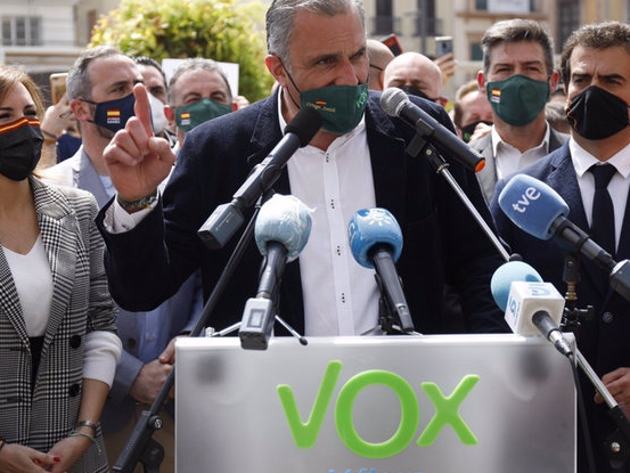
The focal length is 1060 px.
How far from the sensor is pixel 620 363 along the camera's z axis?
141 inches

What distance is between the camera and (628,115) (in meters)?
3.91

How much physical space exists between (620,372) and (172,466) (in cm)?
207

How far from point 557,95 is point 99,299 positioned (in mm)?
5623

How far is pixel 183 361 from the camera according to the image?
89.5 inches

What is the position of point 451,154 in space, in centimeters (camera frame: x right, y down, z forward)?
(34, -20, 265)

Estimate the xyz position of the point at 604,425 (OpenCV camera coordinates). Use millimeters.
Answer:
(980, 641, 3617)

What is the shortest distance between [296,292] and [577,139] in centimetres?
142

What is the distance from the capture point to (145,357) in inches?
178

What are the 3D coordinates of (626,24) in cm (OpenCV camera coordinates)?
(120, -82, 410)

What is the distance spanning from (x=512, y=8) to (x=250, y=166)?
144 ft

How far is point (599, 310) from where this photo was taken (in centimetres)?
358

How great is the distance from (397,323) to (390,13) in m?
44.3

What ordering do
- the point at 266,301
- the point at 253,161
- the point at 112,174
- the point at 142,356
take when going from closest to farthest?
the point at 266,301 < the point at 112,174 < the point at 253,161 < the point at 142,356

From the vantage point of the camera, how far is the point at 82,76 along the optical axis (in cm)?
524

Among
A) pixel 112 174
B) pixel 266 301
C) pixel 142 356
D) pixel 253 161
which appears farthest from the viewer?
pixel 142 356

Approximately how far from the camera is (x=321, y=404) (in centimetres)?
228

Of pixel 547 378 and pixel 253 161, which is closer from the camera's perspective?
pixel 547 378

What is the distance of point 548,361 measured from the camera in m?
2.33

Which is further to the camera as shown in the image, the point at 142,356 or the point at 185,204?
the point at 142,356

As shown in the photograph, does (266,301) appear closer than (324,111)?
Yes

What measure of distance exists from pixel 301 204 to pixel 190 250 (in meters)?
1.00

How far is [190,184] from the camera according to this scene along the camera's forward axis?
3.33m
